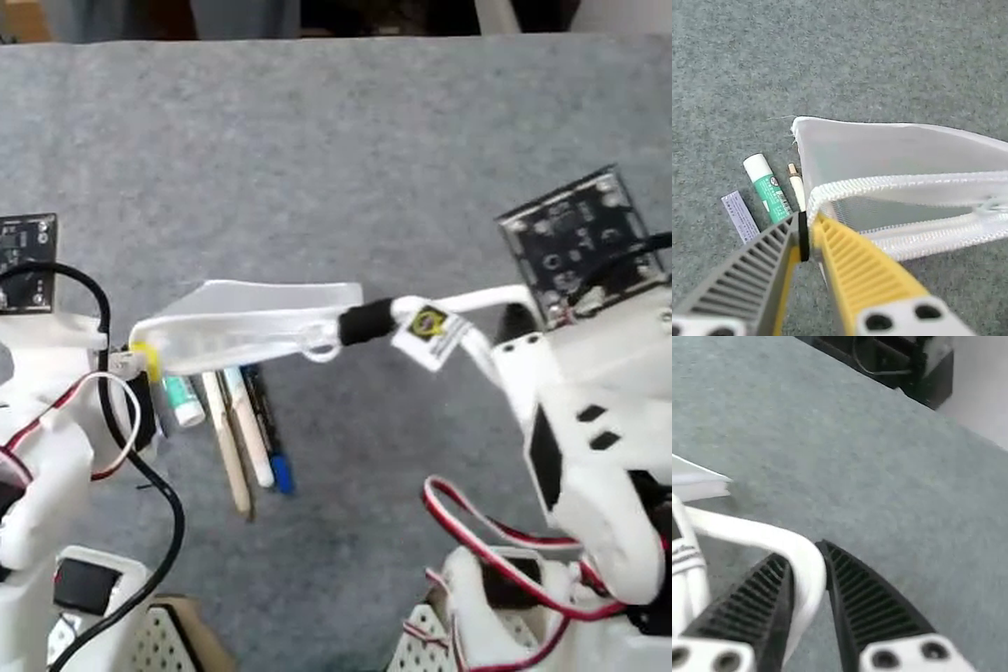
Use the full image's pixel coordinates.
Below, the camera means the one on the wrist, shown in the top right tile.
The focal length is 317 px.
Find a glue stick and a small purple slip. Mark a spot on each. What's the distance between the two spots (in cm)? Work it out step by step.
Glue stick: pixel (769, 191), depth: about 27.4 cm
Small purple slip: pixel (741, 218), depth: about 26.5 cm
Difference across the image: about 3.0 cm
Depth difference = 27.4 - 26.5 = 0.9 cm
Straight-line distance = sqrt(difference across the image^2 + depth difference^2) = sqrt(3.0^2 + 0.9^2) = 3.1 cm
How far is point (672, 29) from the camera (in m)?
0.319
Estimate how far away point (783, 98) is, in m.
0.322
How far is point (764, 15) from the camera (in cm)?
34.7
